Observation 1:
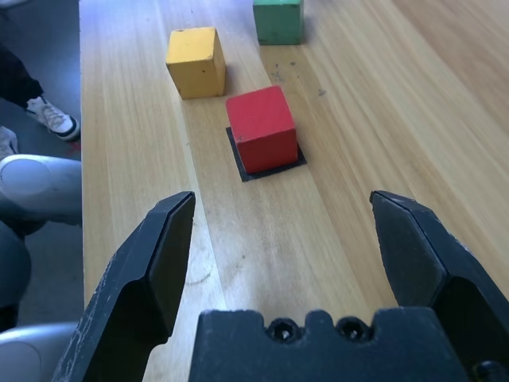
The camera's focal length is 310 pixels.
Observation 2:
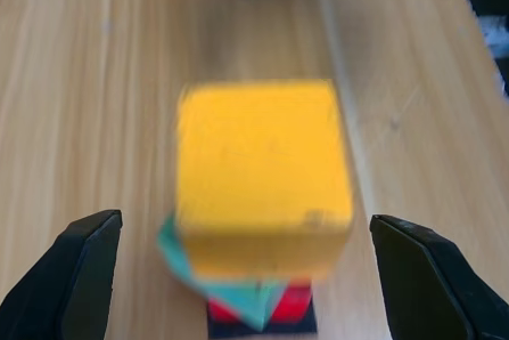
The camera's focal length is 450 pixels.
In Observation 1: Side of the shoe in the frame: left.
